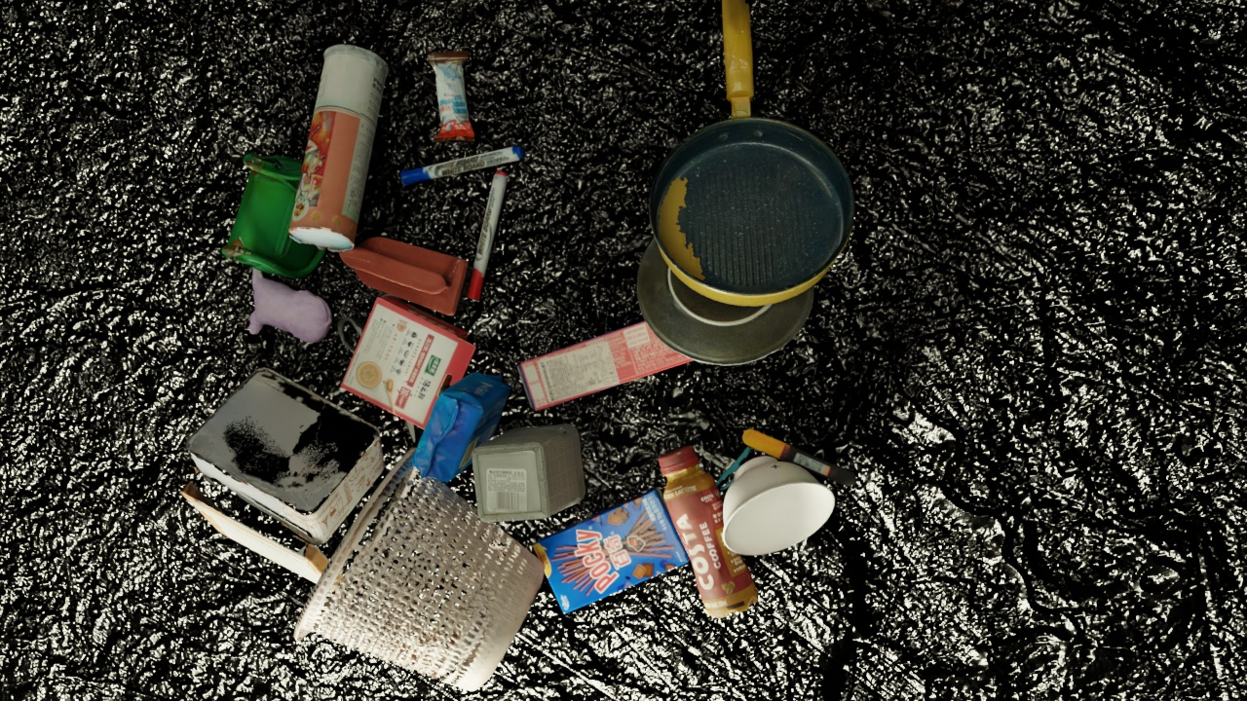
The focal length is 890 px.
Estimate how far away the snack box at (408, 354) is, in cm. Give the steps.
Opposite edges: (363, 328), (463, 376)
Physical span ≈ 12.5 cm
Span in pixels = √((463 − 363)² + (376 − 328)²) = 111 px
Depth = focal length × physical span / span in pixels = 890 × 12.5 / 111 = 100.2 cm
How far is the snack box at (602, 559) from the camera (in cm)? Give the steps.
Opposite edges: (548, 582), (674, 527)
Physical span ≈ 15.1 cm
Span in pixels = √((674 − 548)² + (582 − 527)²) = 137 px
Depth = focal length × physical span / span in pixels = 890 × 15.1 / 137 = 98.1 cm
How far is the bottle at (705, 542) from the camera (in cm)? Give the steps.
Opposite edges: (674, 450), (736, 612)
Physical span ≈ 18.2 cm
Span in pixels = √((736 − 674)² + (612 − 450)²) = 173 px
Depth = focal length × physical span / span in pixels = 890 × 18.2 / 173 = 93.6 cm
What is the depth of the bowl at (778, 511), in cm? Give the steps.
Opposite edges: (722, 505), (835, 505)
Physical span ≈ 11.4 cm
Span in pixels = 835 − 722 = 113 px
Depth = focal length × physical span / span in pixels = 890 × 11.4 / 113 = 89.8 cm
